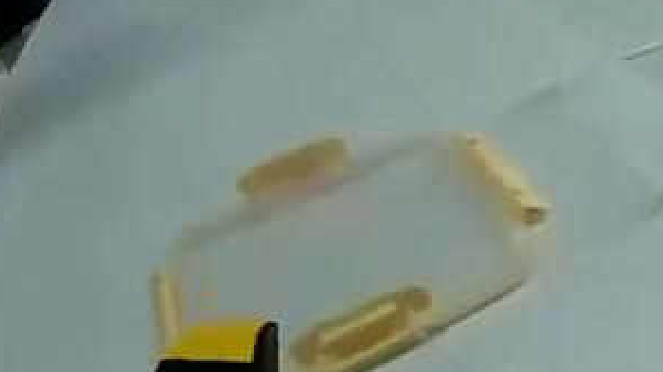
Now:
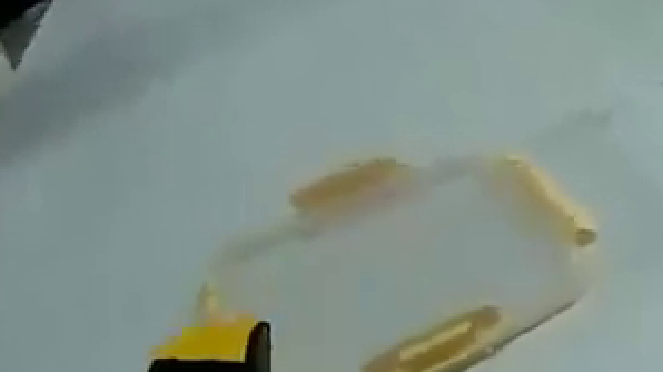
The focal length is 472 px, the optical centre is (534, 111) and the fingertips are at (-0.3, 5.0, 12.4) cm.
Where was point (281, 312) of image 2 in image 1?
[233, 299]
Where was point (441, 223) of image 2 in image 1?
[384, 204]
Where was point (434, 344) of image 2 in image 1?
[356, 326]
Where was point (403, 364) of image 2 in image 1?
[325, 347]
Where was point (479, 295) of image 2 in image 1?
[410, 276]
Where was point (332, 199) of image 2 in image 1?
[279, 183]
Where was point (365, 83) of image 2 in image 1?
[328, 70]
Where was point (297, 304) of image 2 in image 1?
[242, 289]
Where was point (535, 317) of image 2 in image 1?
[479, 299]
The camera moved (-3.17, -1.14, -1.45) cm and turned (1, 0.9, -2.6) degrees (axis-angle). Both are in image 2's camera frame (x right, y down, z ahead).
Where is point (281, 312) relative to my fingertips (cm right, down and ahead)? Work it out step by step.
Same point in image 1: (233, 299)
Lens distortion: too large to triangulate
Depth by eye ~ 19.4 cm
Right of the camera ~ -12.5 cm
Down from the camera ~ 9.9 cm
Offset = (right, down, depth) - fingertips = (-12.5, 9.9, 19.4) - (-0.3, 5.0, 12.4) = (-12.2, 4.9, 7.0) cm
Between the fingers? no
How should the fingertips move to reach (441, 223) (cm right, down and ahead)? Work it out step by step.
Same point in image 1: (384, 204)
Lens distortion: small
Without the rotation = (384, 204) rotated by (-1, -0.9, 2.6) degrees = (371, 206)
Shift in x = 371 - 441 = -70 px
Pixels from centre = 371 - 534 = -163 px
Depth = (focal length * move right - pixels from centre * move ahead) / shift = (472 * (-3.17) - (-163) * (-1.45)) / (-70) = (-1496.24 - 236.35) / (-70) = -1732.59 / (-70) = 24.8 cm
Right of the camera ~ -5.0 cm
Down from the camera ~ 6.1 cm
Offset = (right, down, depth) - fingertips = (-5.0, 6.1, 24.8) - (-0.3, 5.0, 12.4) = (-4.7, 1.1, 12.4) cm
Between the fingers? no
